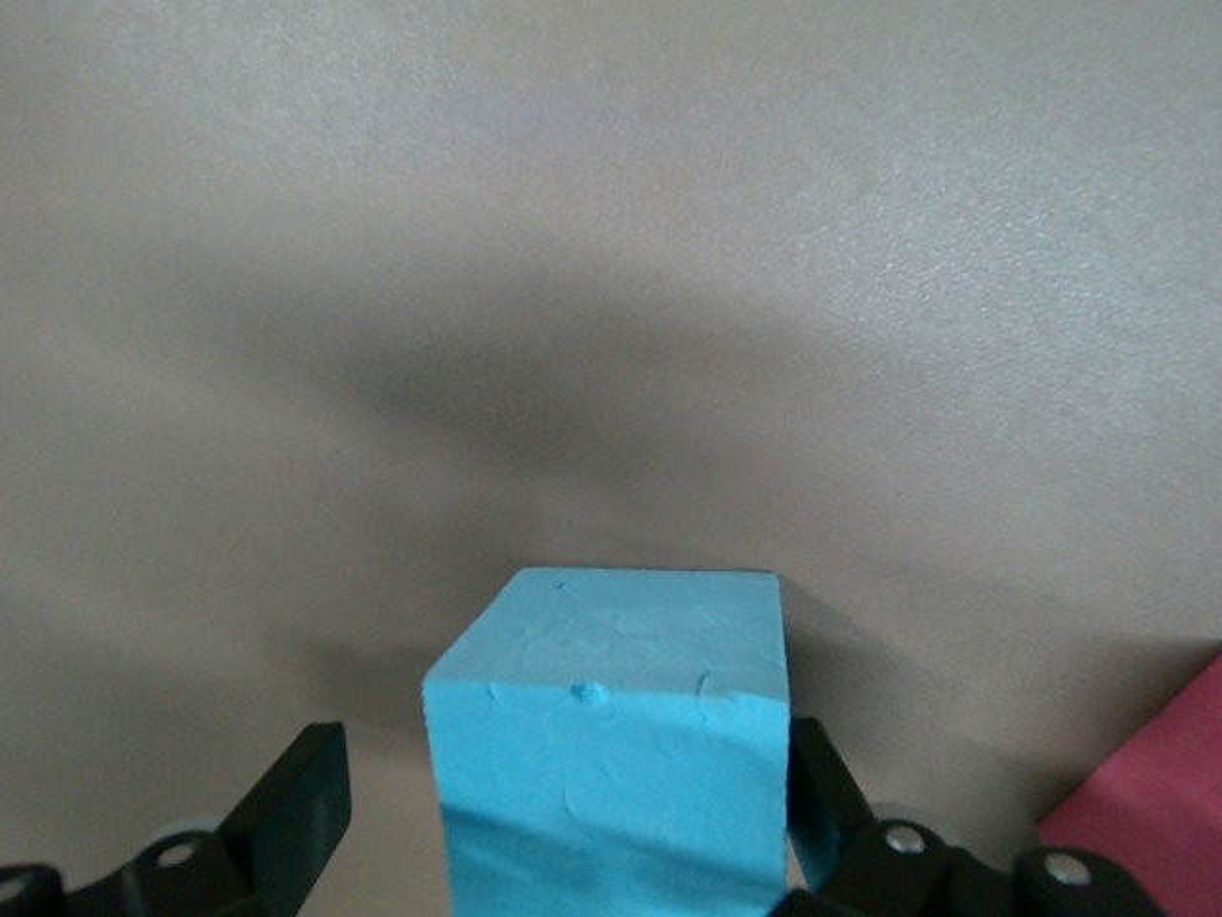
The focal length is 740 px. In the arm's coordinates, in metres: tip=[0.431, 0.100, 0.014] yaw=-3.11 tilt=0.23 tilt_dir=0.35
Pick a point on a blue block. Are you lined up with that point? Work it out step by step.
Blue block: at (610, 734)
Spot straight below the gripper: (566, 730)
Offset right in the picture ~ 0.020 m
Offset up in the picture ~ 0.026 m
Picture right, in the arm's axes = (cos(yaw), sin(yaw)) = (cos(-3.11), sin(-3.11)) = (-1.000, -0.032)
Picture up, in the arm's axes = (-sin(yaw), cos(yaw)) = (0.032, -1.000)
Move = offset right * picture right + offset up * picture up = 0.020 * (-1.000, -0.032) + 0.026 * (0.032, -1.000) = (-0.019, -0.027) m
New position = tip + move = (0.431, 0.100) + (-0.019, -0.027) = (0.412, 0.073) m
Length of the move = sqrt((-0.019)**2 + (-0.027)**2) = 0.033 m
Lined up (within 0.02 m)? 0.033 >= 0.02, so no
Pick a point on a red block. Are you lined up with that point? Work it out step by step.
Red block: at (1165, 812)
Spot straight below the gripper: (566, 730)
Offset right in the picture ~ 0.117 m
Offset up in the picture ~ -0.002 m
Picture right, in the arm's axes = (cos(yaw), sin(yaw)) = (cos(-3.11), sin(-3.11)) = (-1.000, -0.032)
Picture up, in the arm's axes = (-sin(yaw), cos(yaw)) = (0.032, -1.000)
Move = offset right * picture right + offset up * picture up = 0.117 * (-1.000, -0.032) + (-0.002) * (0.032, -1.000) = (-0.117, -0.002) m
New position = tip + move = (0.431, 0.100) + (-0.117, -0.002) = (0.314, 0.098) m
Length of the move = sqrt((-0.117)**2 + (-0.002)**2) = 0.117 m
Lined up (within 0.02 m)? 0.117 >= 0.02, so no
